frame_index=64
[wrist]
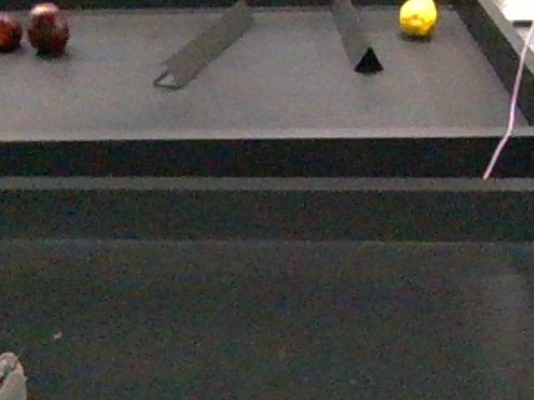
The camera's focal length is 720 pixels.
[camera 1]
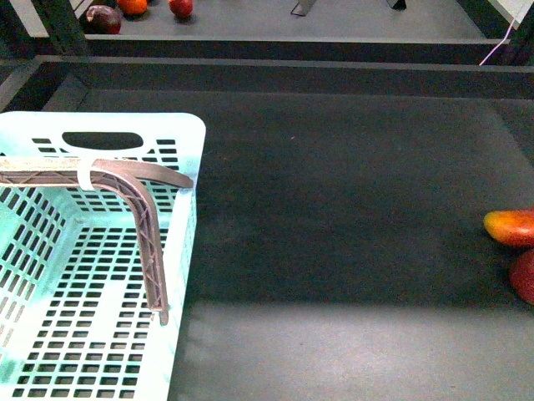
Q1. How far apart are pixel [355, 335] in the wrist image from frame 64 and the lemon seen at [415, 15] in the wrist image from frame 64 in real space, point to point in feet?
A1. 2.8

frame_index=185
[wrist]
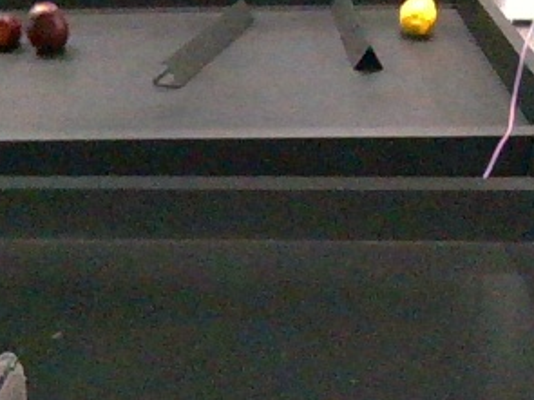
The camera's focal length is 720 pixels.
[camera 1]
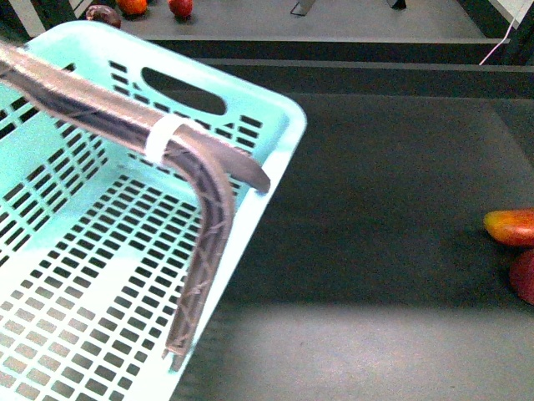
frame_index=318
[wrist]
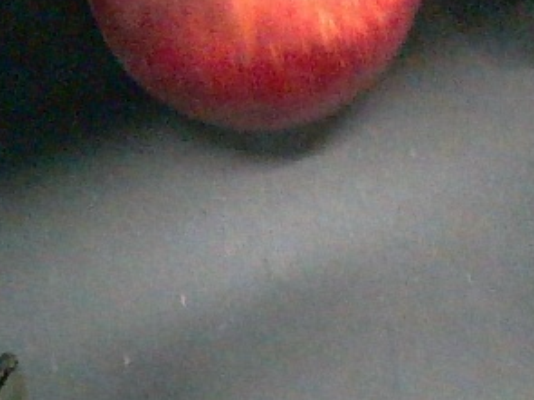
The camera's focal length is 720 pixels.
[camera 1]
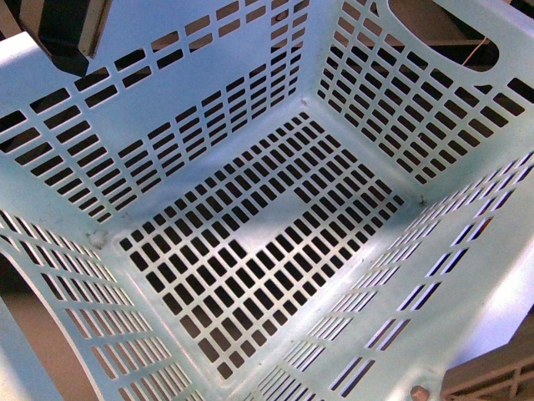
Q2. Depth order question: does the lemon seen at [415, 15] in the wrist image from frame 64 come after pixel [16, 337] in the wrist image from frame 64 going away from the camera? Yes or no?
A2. yes

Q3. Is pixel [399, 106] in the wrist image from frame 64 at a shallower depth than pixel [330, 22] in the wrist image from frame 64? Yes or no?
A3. yes

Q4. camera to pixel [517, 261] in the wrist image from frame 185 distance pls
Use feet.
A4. 2.7

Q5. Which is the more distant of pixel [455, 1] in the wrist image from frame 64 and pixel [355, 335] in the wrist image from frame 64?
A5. pixel [455, 1] in the wrist image from frame 64

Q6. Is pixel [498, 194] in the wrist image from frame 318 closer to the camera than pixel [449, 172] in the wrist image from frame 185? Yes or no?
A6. yes

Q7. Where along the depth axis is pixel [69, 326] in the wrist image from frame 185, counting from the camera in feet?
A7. 2.3

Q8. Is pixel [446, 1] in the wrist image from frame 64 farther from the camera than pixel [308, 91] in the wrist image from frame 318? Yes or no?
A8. yes

